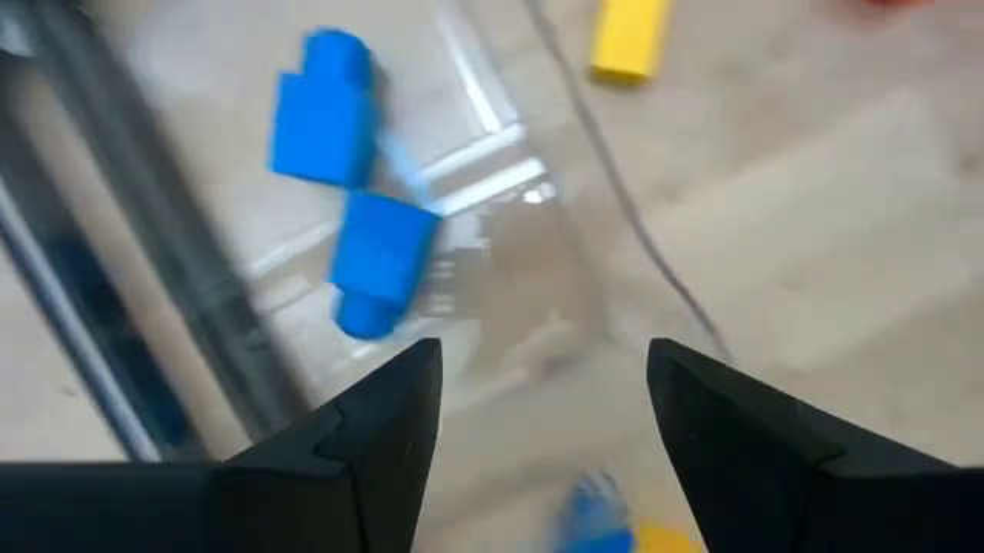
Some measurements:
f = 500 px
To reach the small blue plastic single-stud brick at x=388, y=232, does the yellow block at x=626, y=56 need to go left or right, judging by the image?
left
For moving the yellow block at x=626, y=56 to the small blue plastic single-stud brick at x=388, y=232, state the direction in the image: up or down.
down
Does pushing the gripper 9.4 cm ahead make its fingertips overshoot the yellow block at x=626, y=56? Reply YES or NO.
NO
